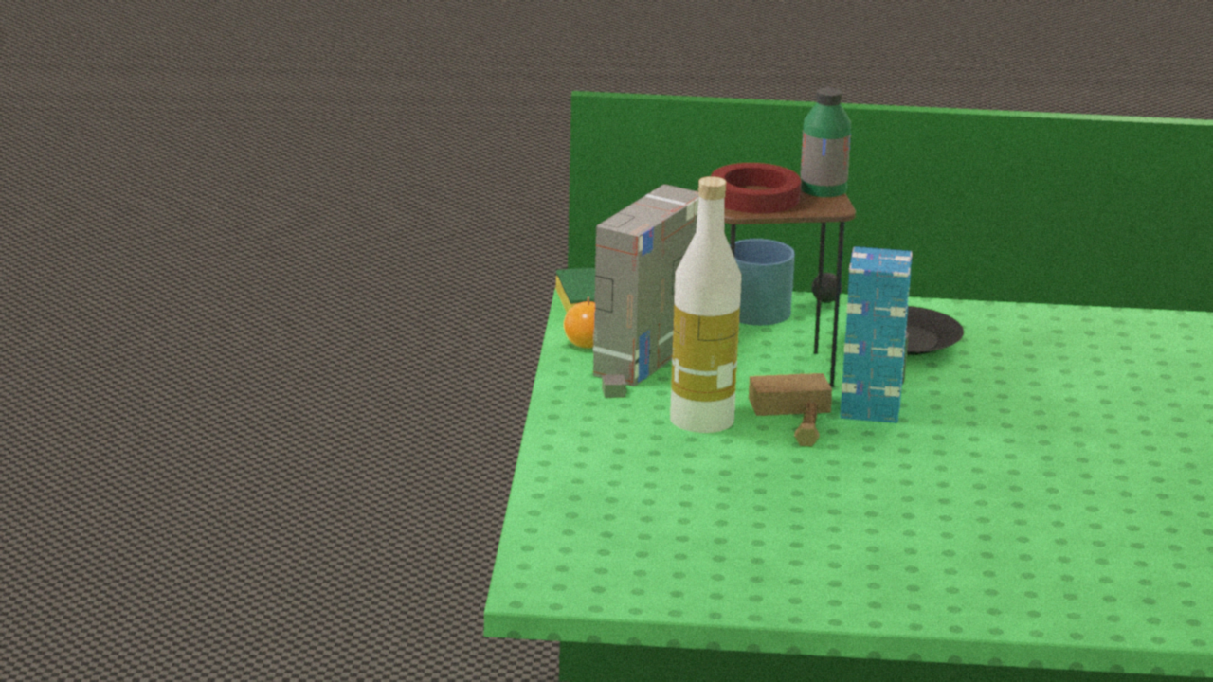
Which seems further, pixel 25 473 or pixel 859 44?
pixel 859 44

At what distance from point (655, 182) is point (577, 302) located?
460 millimetres

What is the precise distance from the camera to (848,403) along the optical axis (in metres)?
3.343

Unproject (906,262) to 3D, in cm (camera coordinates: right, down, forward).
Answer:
(35.1, -9.2, 329.6)

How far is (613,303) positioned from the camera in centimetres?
339.1

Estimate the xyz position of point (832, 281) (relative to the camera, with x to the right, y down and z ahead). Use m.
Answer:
(0.293, -0.077, 3.650)

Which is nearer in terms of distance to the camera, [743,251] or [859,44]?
[743,251]

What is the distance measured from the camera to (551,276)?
5.826m

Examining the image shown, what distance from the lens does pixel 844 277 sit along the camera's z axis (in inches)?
159.13

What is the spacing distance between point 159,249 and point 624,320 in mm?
2694

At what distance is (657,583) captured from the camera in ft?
9.747

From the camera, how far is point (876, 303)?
129.39 inches

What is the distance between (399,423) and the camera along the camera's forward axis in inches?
203.39

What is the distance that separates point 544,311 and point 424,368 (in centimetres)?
36.8

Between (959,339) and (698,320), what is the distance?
0.437m

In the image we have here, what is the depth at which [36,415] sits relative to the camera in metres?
5.160

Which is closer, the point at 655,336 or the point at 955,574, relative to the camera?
the point at 955,574
